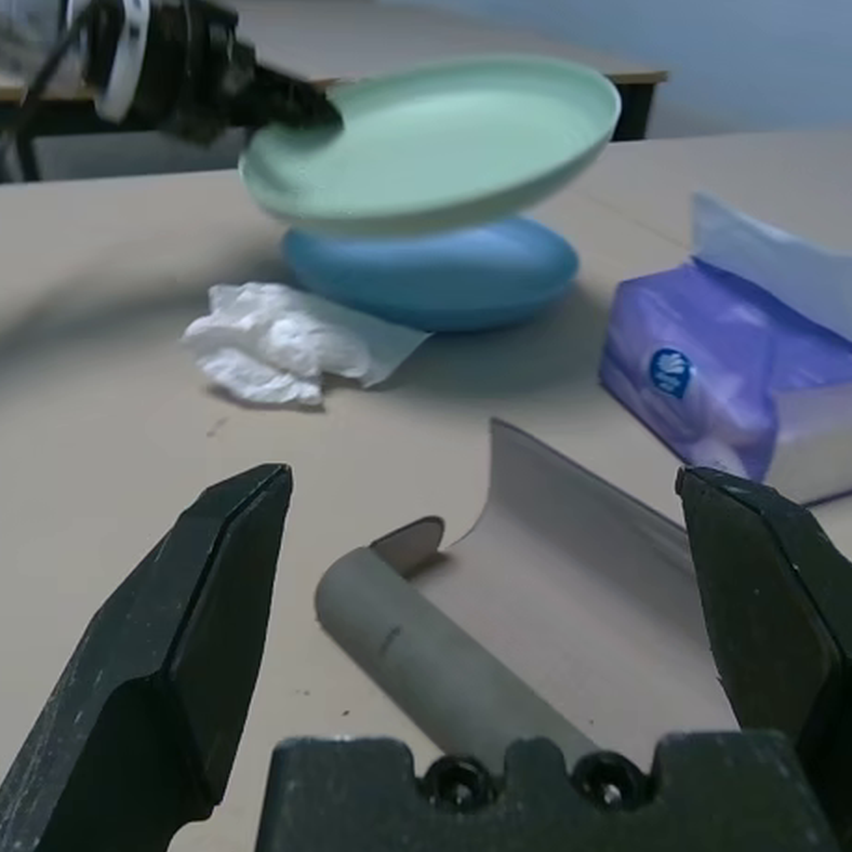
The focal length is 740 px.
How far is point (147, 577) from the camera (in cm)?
8.7
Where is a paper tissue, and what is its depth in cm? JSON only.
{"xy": [756, 354], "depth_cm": 30.8}
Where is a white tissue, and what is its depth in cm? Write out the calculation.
Location: (268, 343)
Opposite edges: (197, 320), (378, 382)
Apparent size = √((378 − 197)² + (382 − 320)²) = 191 px
True size ≈ 9.2 cm
Depth = focal length × true size / apparent size = 740 × 9.2 / 191 = 35.6 cm
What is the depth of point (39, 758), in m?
0.066
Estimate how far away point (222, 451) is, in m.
0.317
